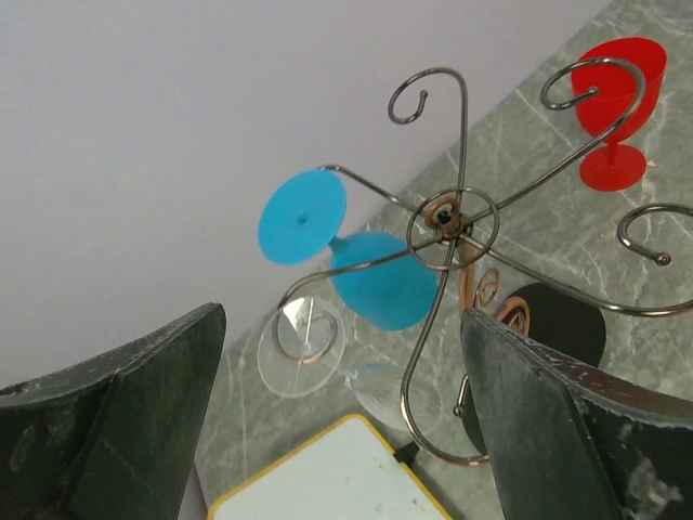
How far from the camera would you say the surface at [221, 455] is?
0.649 meters
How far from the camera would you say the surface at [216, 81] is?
0.473 meters
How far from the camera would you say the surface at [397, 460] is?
0.484 meters
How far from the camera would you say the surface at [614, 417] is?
0.065 meters
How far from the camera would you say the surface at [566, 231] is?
0.545 meters
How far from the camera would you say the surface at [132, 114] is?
0.452 meters
